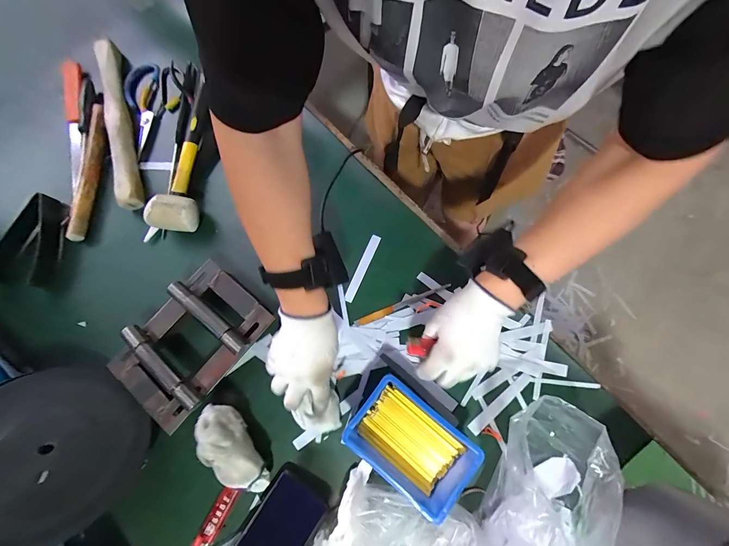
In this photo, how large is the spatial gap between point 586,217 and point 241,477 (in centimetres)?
46.9

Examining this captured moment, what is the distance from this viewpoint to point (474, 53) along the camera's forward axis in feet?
0.757

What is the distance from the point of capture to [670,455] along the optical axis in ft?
1.340

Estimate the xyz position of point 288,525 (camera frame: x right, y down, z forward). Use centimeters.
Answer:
(-9.6, 31.7, 39.4)

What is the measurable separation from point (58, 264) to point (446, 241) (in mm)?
630

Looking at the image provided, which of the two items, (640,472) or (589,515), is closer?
(589,515)

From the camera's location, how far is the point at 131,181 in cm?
52.2

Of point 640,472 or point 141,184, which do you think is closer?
point 640,472

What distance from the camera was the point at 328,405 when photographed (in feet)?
1.338

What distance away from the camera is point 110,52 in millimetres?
607

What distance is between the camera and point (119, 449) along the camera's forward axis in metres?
0.391

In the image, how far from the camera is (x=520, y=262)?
320mm

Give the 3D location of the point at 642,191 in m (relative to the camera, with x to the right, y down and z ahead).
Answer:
(0.231, -0.068, 0.260)

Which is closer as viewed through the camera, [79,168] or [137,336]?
[137,336]

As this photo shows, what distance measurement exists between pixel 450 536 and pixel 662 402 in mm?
1293

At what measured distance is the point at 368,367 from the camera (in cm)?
44.2

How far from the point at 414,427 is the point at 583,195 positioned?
330 mm

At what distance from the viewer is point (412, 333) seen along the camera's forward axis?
0.449 m

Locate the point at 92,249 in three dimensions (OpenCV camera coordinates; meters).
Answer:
(-0.435, -0.038, 0.502)

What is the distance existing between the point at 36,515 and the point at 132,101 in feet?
2.087

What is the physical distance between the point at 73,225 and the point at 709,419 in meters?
1.982

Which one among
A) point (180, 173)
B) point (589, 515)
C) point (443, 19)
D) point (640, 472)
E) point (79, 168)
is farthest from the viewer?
point (79, 168)

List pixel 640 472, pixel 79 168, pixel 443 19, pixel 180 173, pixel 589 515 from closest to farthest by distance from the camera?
1. pixel 443 19
2. pixel 589 515
3. pixel 640 472
4. pixel 180 173
5. pixel 79 168
